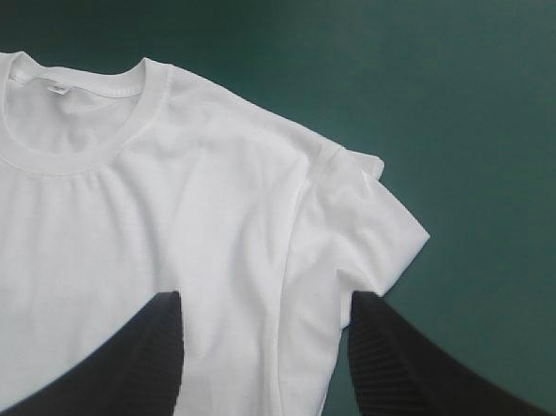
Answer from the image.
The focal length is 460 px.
Operator: What is the projected distance from the fingertips to the collar at 84,121 along the approach direction?
(A) 31.0 centimetres
(B) 48.0 centimetres
Robot: A
Operator: Can you see if the collar at 84,121 is left of the fingertips?
(A) Yes
(B) No
Robot: A
